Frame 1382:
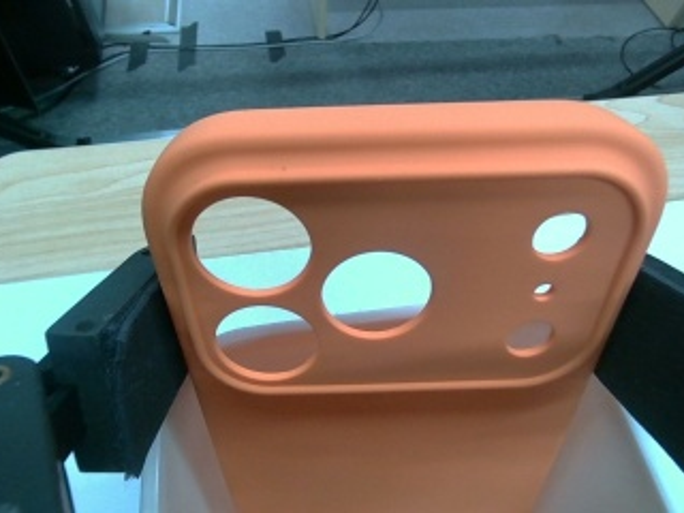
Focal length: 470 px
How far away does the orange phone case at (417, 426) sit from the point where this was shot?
0.08 m
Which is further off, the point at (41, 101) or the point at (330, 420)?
the point at (41, 101)
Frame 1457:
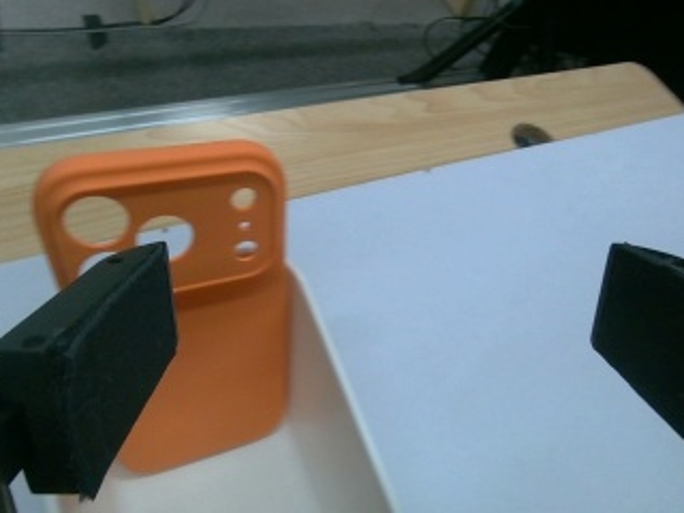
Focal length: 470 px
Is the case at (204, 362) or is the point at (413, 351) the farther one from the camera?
the point at (413, 351)
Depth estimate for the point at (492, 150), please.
0.43 m
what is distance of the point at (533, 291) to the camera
0.33 m
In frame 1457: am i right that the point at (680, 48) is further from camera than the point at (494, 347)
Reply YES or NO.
YES
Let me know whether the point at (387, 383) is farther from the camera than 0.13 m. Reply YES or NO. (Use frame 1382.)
NO
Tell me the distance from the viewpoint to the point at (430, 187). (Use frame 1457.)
0.36 m
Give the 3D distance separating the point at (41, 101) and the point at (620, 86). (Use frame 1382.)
1.55 m
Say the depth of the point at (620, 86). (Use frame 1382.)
1.28 m
